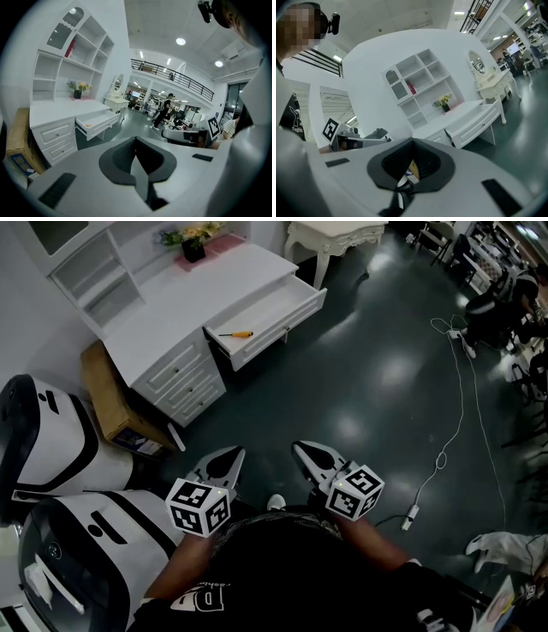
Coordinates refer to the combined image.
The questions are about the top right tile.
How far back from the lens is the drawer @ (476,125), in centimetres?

Somewhere near 47.1 cm.

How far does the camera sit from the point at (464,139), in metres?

Looks like 0.488 m.

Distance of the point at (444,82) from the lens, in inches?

Maybe 49.5 in.

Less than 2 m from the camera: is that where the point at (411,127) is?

Yes.

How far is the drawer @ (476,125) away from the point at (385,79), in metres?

roughly 1.349 m

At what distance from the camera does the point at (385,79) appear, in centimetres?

112.7 cm from the camera.

